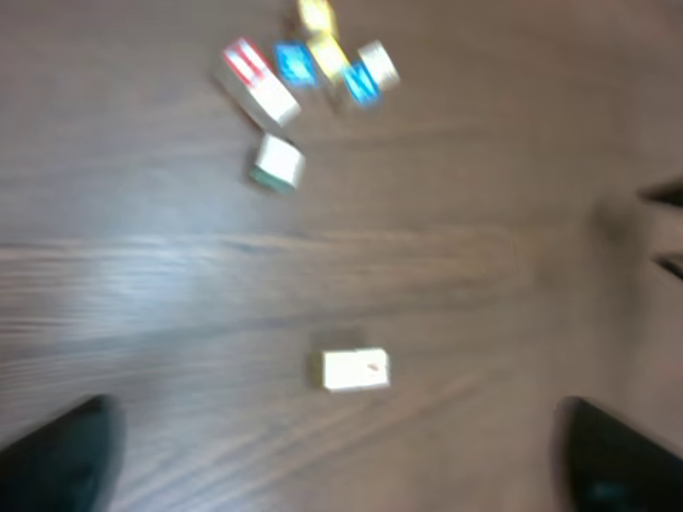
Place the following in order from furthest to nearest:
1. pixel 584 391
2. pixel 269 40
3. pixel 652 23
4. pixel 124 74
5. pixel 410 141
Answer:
pixel 652 23, pixel 584 391, pixel 410 141, pixel 269 40, pixel 124 74

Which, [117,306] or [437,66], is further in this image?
[437,66]

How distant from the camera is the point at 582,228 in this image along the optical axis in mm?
626

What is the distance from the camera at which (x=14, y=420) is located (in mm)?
300

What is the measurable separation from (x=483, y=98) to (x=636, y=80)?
1.165 ft

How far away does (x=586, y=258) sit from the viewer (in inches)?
24.63

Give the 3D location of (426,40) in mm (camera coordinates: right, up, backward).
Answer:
(94, 239, -515)

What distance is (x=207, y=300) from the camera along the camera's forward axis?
37.1cm

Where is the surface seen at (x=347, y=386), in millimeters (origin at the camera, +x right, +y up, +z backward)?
(5, -111, -394)

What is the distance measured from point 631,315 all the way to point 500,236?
10.96 inches

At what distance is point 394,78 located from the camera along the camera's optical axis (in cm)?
48.8

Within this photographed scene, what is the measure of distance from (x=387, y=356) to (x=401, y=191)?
6.60 inches

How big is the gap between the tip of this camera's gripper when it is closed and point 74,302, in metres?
0.295

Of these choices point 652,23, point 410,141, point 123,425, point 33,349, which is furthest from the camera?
point 652,23

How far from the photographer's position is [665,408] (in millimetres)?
688

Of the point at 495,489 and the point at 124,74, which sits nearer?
the point at 124,74

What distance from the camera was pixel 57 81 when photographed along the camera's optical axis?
330 mm

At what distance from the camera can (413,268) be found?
47.8 cm

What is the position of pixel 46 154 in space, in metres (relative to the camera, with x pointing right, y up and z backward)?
(-0.211, 0.073, -0.323)

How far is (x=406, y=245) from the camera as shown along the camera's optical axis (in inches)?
18.71

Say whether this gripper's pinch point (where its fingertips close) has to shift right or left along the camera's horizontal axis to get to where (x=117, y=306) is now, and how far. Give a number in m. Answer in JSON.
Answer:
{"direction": "left", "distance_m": 0.163}

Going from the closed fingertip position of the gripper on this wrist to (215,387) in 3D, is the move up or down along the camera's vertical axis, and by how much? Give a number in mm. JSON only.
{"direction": "down", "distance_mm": 72}

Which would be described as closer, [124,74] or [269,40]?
[124,74]

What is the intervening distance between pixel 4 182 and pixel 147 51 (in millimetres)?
147

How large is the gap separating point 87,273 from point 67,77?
146 millimetres

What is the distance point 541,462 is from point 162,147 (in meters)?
0.352

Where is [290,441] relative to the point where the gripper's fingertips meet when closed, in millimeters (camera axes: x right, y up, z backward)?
(-40, -126, -301)
